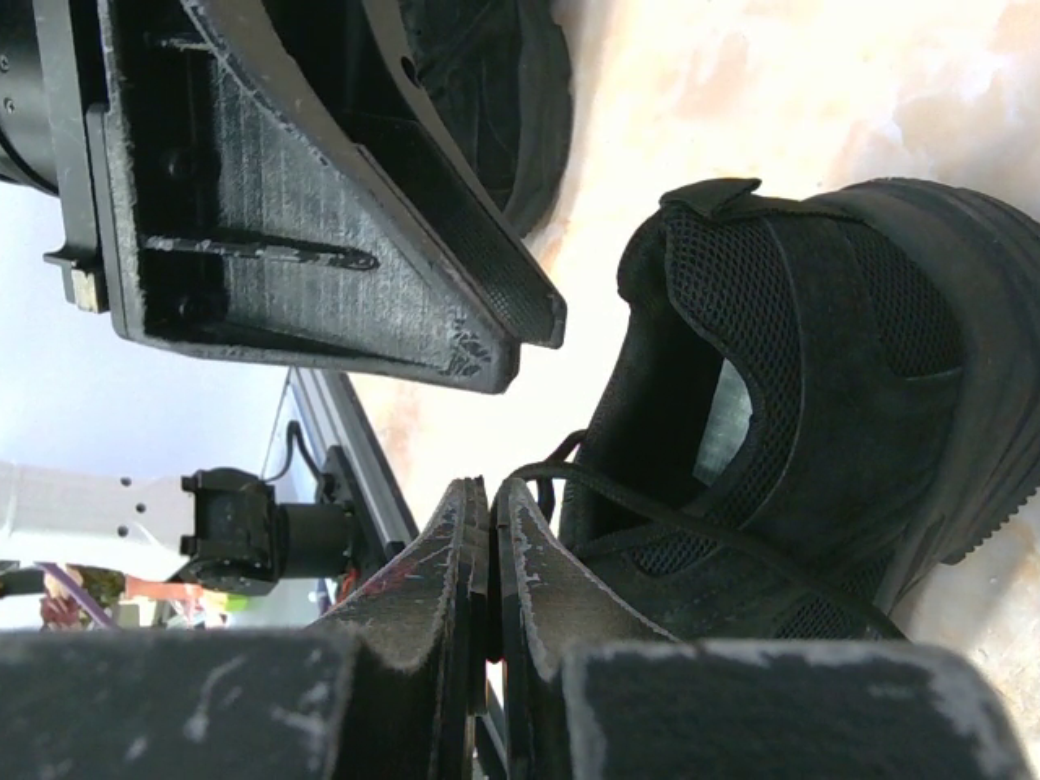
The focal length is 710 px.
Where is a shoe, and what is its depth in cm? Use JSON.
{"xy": [853, 389], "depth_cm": 15.1}
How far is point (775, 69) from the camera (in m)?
0.278
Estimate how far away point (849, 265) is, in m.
0.154
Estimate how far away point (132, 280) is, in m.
0.147
